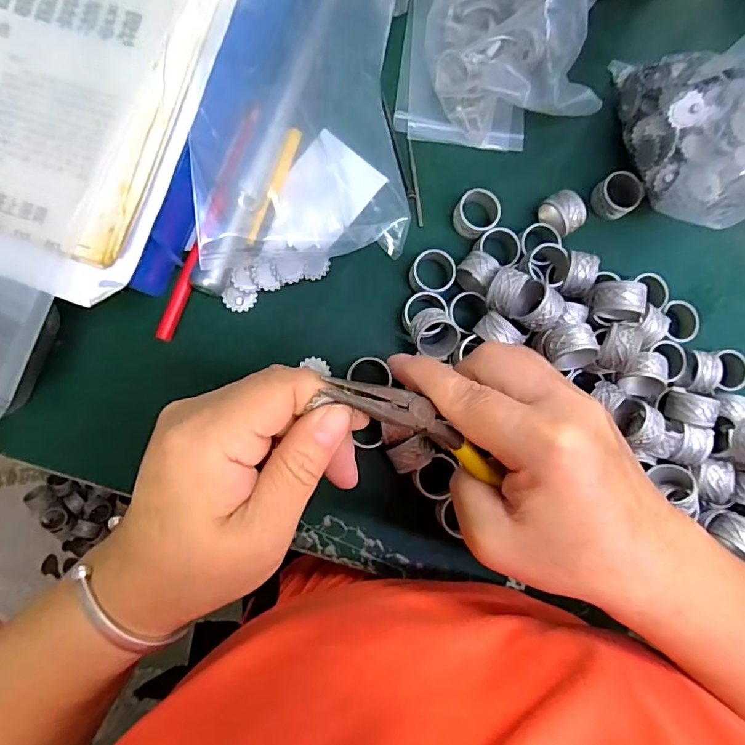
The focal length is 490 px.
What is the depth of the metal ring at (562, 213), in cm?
31.8
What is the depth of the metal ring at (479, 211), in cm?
31.9
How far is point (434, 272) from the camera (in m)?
0.303
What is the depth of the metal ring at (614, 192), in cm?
33.0
